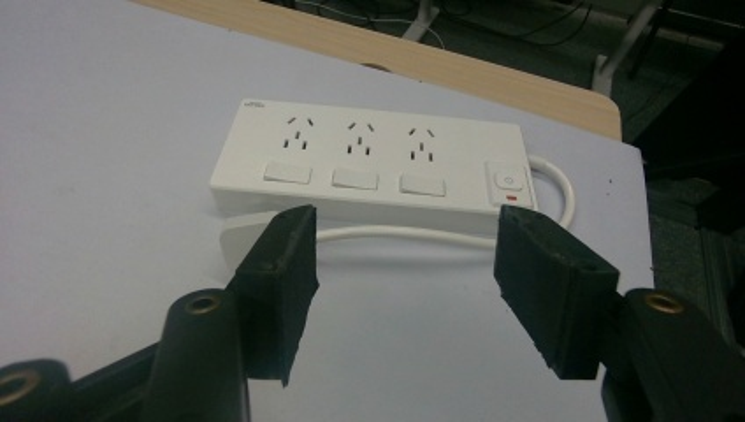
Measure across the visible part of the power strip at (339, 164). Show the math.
Real span ≈ 21.0 cm
Endpoints: (220, 154), (530, 181)
Span in pixels = √((530 − 220)² + (181 − 154)²) = 311 px
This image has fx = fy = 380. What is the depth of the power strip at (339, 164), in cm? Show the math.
Distance from the camera = focal length × real span ÷ span in pixels = 380 × 21.0 ÷ 311 = 25.7 cm
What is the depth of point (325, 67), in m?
0.36
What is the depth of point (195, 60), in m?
0.35
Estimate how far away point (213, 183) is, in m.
0.24
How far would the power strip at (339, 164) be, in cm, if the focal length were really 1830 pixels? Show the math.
Distance from the camera = focal length × real span ÷ span in pixels = 1830 × 21.0 ÷ 311 = 123.6 cm
